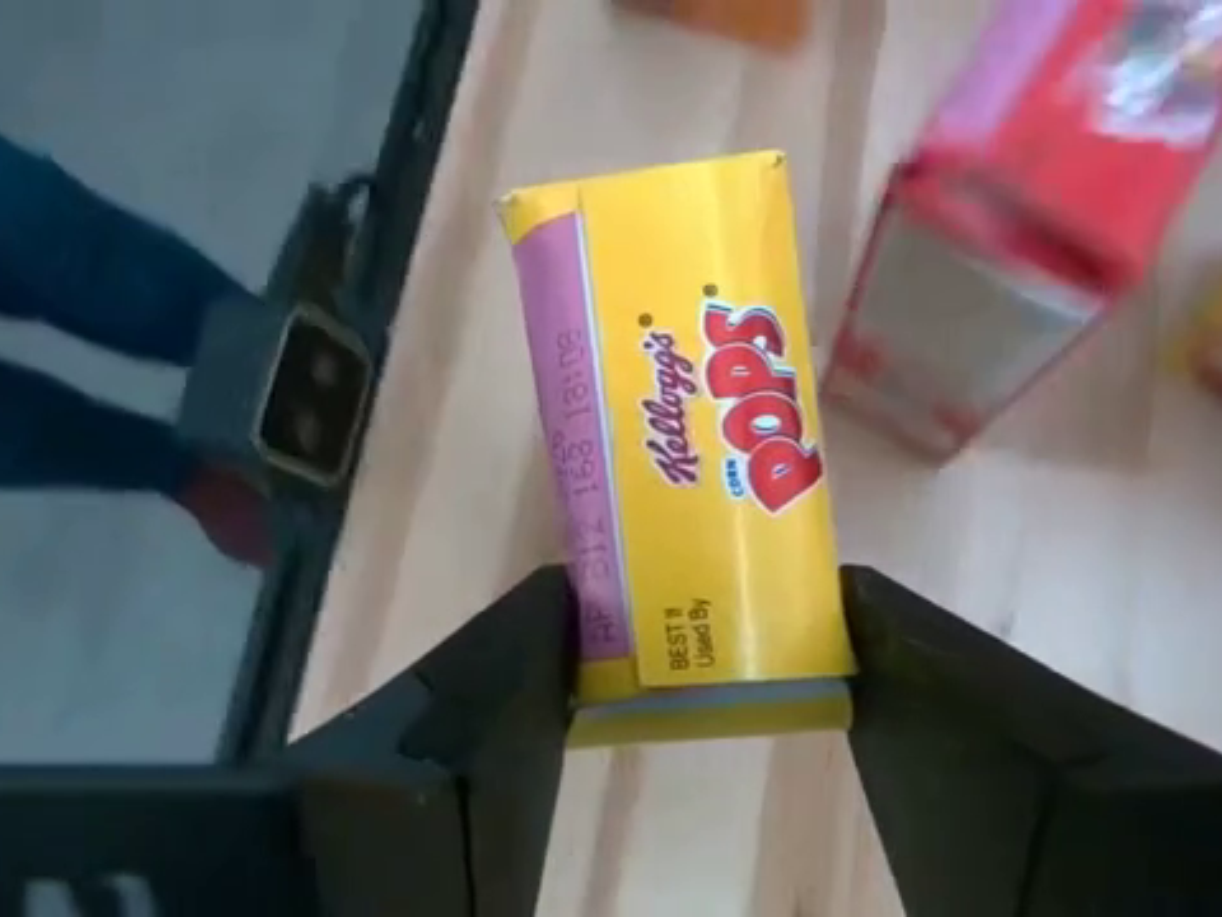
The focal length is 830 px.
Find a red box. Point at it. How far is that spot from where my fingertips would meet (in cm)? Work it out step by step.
Where the fingertips would meet: pixel (703, 605), depth ≈ 10.9 cm
Red box: pixel (1047, 177), depth ≈ 12.2 cm
Forward = object depth - fingertip depth = 12.2 - 10.9 = 1.3 cm
Right of the fingertips ≈ 5.3 cm
Down from the fingertips ≈ -6.1 cm
Straight-line distance = √(forward² + right² + down²) = √(1.3² + 5.3² + (-6.1)²) = 8.2 cm
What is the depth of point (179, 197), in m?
1.271
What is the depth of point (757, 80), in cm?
27.0
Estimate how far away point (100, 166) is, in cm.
130.9
